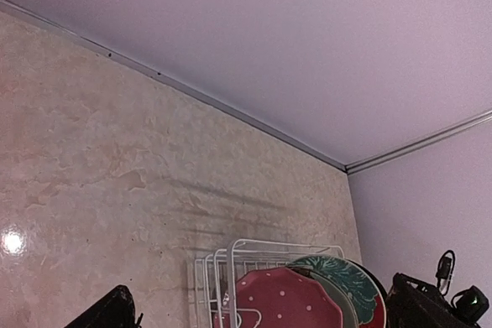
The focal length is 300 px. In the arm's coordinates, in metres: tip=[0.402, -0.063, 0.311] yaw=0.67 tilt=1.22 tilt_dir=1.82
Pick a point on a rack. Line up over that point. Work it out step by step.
Rack: at (217, 270)
Spot straight below the gripper: (64, 297)
Gap right in the image: about 0.220 m
Gap up in the image: about 0.077 m
Image right, in the arm's axes = (cos(yaw), sin(yaw)) = (cos(0.67), sin(0.67)) = (0.784, 0.621)
Image up, in the arm's axes = (-sin(yaw), cos(yaw)) = (-0.621, 0.784)
Move = gap right * image right + gap up * image up = 0.220 * (0.784, 0.621) + 0.077 * (-0.621, 0.784) = (0.125, 0.197) m
New position = tip + move = (0.402, -0.063) + (0.125, 0.197) = (0.527, 0.134) m
Length of the move = sqrt(0.125^2 + 0.197^2) = 0.233 m
Lined up to begin with (within 0.02 m)? 0.233 >= 0.02, so no
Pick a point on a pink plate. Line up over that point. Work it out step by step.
Pink plate: at (300, 322)
Spot straight below the gripper: (64, 297)
Gap right in the image: about 0.271 m
Gap up in the image: about -0.008 m
Image right, in the arm's axes = (cos(yaw), sin(yaw)) = (cos(0.67), sin(0.67)) = (0.784, 0.621)
Image up, in the arm's axes = (-sin(yaw), cos(yaw)) = (-0.621, 0.784)
Move = gap right * image right + gap up * image up = 0.271 * (0.784, 0.621) + (-0.008) * (-0.621, 0.784) = (0.217, 0.162) m
New position = tip + move = (0.402, -0.063) + (0.217, 0.162) = (0.619, 0.099) m
Length of the move = sqrt(0.217^2 + 0.162^2) = 0.271 m
Lined up to begin with (within 0.02 m)? 0.271 >= 0.02, so no
